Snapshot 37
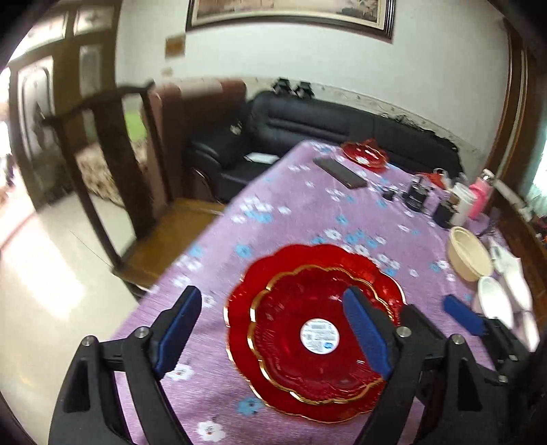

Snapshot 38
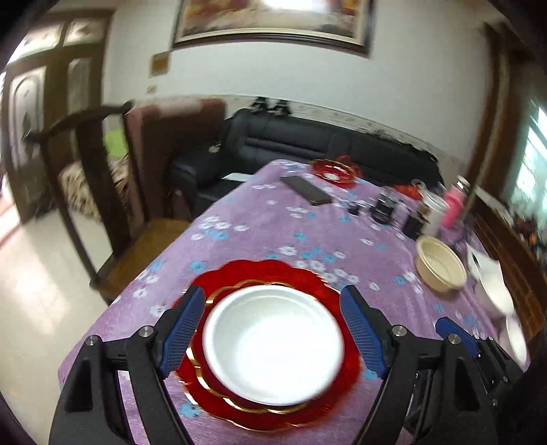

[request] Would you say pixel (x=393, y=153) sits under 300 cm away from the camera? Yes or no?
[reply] Yes
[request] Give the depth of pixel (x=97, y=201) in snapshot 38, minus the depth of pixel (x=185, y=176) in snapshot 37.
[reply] -85.3 cm
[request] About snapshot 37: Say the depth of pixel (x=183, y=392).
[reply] 14.0 cm
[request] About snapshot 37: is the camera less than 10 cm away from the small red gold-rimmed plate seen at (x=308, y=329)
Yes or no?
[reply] No
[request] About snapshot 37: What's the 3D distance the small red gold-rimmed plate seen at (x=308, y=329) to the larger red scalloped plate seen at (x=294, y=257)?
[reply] 8.6 cm
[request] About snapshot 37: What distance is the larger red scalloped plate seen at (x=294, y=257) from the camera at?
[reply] 24.9 cm
